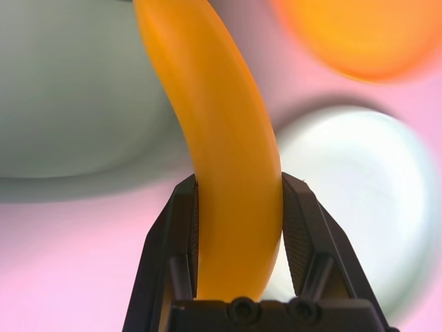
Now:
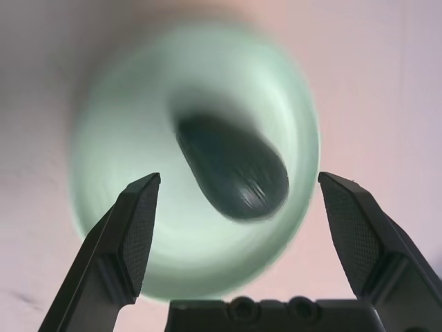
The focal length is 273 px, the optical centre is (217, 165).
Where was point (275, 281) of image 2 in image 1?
out of view
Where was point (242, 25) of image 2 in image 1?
[382, 109]
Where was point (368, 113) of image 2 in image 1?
out of view
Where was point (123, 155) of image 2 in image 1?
hidden
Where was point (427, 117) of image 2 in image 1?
out of view
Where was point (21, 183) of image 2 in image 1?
hidden
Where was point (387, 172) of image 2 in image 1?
out of view
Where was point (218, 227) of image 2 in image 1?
hidden
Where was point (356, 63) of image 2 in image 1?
out of view
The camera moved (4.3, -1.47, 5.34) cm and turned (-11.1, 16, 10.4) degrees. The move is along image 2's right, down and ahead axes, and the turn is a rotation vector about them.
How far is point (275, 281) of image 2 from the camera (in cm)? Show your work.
In image 1: out of view, so can't triangulate
Depth by eye ≈ 27.8 cm
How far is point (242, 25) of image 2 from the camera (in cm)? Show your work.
In image 1: (382, 109)
Lens distortion: small
Without the rotation = (382, 109) rotated by (11.1, -16, -10.4) degrees = (282, 39)
Disparity in x = 282 - 242 = 40 px
Pixels from centre = 282 - 217 = 65 px
Depth = (focal length * move right - pixels from centre * move ahead) / disparity = (273 * 4.3 - 65 * 5.34) / 40 = (1173.9 - 347.1) / 40 = 826.8 / 40 = 20.7 cm
